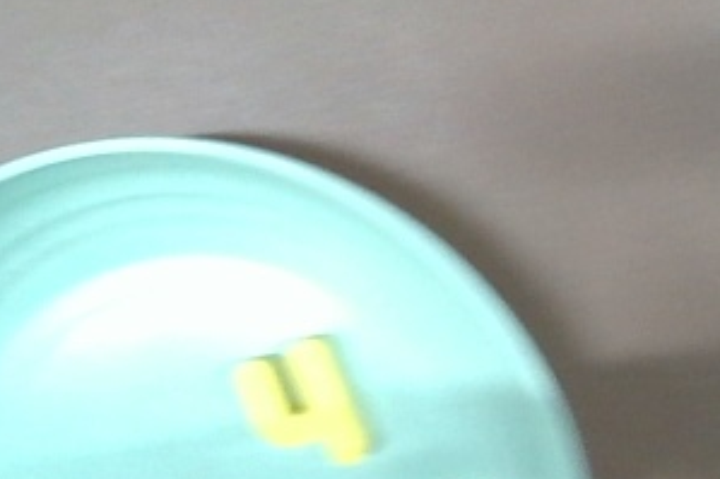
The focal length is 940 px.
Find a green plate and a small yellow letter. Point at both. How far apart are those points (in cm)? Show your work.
Green plate: at (25, 451), depth: about 24.3 cm
Small yellow letter: at (297, 403), depth: about 23.0 cm
Offset in the image plane: about 7.6 cm
Depth offset = 24.3 - 23.0 = 1.3 cm
Total distance = sqrt(offset in the image plane^2 + depth offset^2) = sqrt(7.6^2 + 1.3^2) = 7.7 cm
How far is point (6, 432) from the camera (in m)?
0.243
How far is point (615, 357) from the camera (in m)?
0.236
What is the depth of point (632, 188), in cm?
23.0
